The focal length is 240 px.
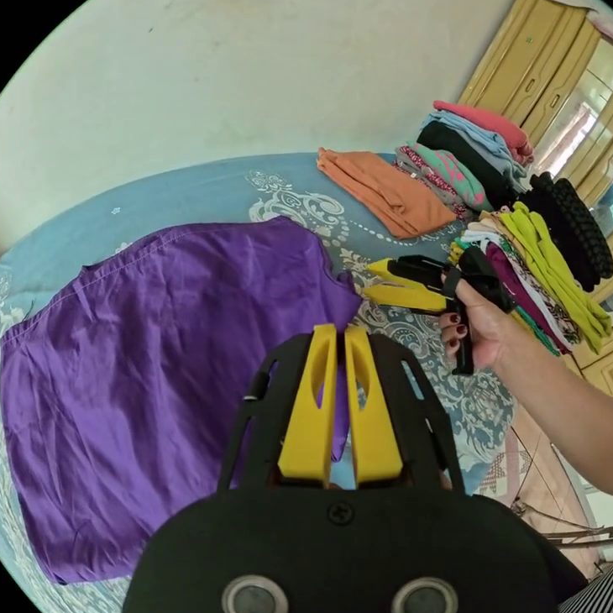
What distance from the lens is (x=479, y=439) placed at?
0.375 metres

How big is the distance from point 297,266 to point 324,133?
35.26 inches

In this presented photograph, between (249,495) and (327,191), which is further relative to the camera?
(327,191)

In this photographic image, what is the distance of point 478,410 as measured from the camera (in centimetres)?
42.2

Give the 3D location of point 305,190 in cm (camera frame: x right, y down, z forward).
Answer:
(-1.3, -41.9, 80.5)

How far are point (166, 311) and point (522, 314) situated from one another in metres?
0.913

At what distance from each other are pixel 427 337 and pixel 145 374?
603mm

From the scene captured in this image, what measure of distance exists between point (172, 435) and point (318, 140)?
1.269 meters

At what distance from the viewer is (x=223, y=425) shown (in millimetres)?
307

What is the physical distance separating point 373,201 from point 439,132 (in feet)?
2.129

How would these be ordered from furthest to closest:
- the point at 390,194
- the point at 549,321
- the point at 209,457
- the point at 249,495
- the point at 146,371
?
1. the point at 390,194
2. the point at 549,321
3. the point at 146,371
4. the point at 209,457
5. the point at 249,495

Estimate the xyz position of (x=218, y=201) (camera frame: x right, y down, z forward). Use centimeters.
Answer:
(-27.3, -32.1, 67.3)

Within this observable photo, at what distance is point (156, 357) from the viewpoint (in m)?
0.354

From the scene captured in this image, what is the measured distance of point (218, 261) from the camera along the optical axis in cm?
49.4

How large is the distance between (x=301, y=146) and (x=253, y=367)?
3.520 ft

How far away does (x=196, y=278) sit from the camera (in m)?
0.459

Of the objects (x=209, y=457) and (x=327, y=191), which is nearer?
(x=209, y=457)

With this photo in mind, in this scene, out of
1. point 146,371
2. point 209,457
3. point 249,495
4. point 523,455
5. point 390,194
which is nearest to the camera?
point 249,495

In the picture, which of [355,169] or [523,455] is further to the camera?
[523,455]

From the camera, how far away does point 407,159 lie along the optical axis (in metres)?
1.062

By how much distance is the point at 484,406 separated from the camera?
431 millimetres

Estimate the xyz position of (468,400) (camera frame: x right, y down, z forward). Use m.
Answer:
(0.378, 0.215, 0.436)

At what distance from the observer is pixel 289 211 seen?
2.332 feet
